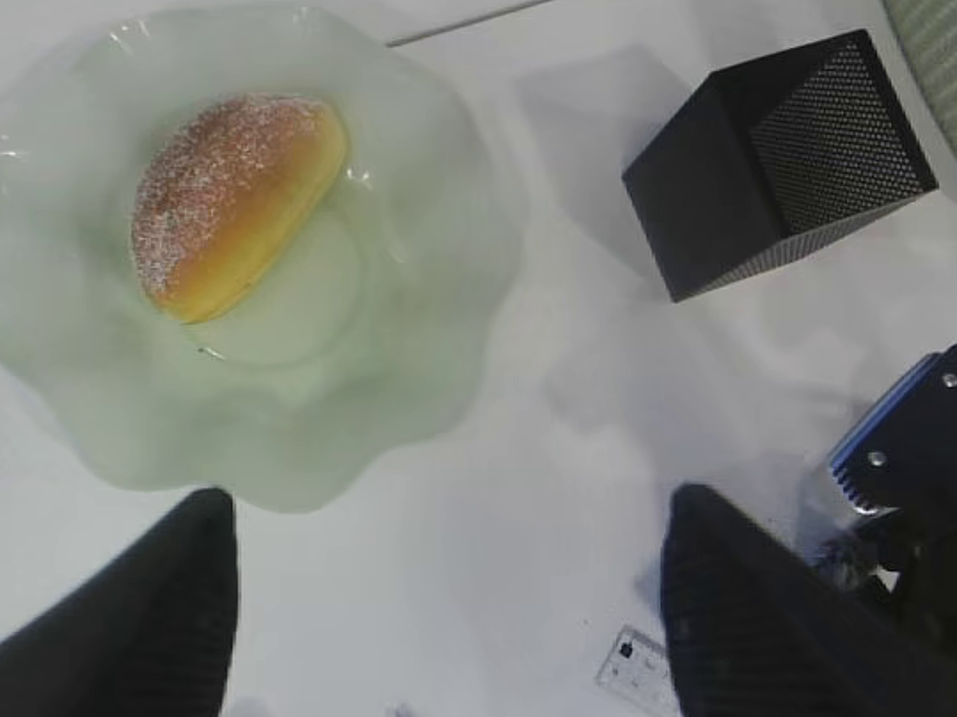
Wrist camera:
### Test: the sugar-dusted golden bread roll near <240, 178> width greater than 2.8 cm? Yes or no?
Yes

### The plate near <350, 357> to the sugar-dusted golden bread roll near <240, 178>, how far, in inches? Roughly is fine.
4 in or so.

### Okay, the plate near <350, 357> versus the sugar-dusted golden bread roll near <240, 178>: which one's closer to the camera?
Closer: the sugar-dusted golden bread roll

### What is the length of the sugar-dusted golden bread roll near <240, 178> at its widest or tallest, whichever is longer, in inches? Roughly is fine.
Best guess, 4 in.

